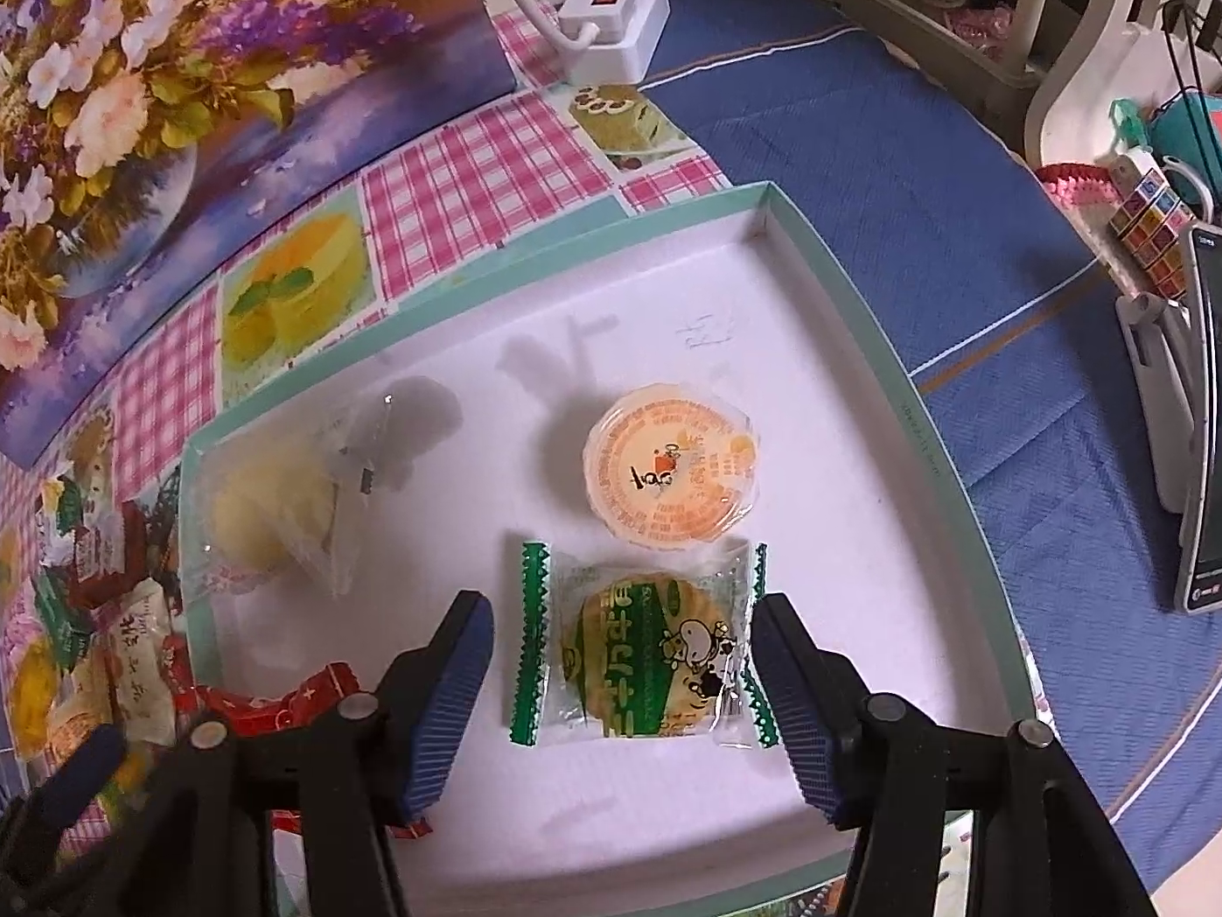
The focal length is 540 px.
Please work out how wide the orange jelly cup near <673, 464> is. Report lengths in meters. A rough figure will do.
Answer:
~0.05 meters
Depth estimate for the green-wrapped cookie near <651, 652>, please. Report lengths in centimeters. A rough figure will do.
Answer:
~15 centimeters
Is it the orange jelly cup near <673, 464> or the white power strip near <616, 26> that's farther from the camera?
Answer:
the white power strip
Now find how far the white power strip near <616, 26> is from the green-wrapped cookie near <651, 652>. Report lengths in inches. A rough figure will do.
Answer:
~12 inches
